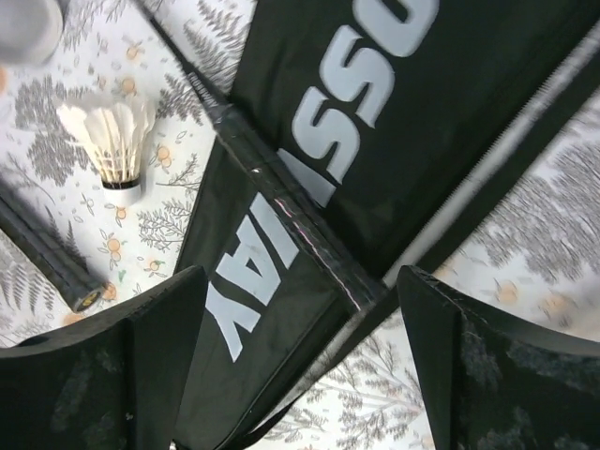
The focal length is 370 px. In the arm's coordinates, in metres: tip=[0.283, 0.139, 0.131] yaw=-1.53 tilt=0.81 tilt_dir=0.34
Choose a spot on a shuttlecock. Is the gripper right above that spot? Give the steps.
Shuttlecock: pixel (111, 128)
Going straight down, the gripper lands at: (343, 245)
Gap right in the image ≈ -0.151 m
Gap up in the image ≈ 0.077 m
Image right, in the arm's axes = (cos(yaw), sin(yaw)) = (cos(-1.53), sin(-1.53)) = (0.041, -0.999)
Image up, in the arm's axes = (-sin(yaw), cos(yaw)) = (0.999, 0.041)
Move = gap right * image right + gap up * image up = -0.151 * (0.041, -0.999) + 0.077 * (0.999, 0.041) = (0.071, 0.154) m
Target = tip + move = (0.283, 0.139) + (0.071, 0.154) = (0.354, 0.293) m
Distance to move = sqrt(0.071^2 + 0.154^2) = 0.170 m
Lined up (within 0.02 m)? 0.170 >= 0.02, so no
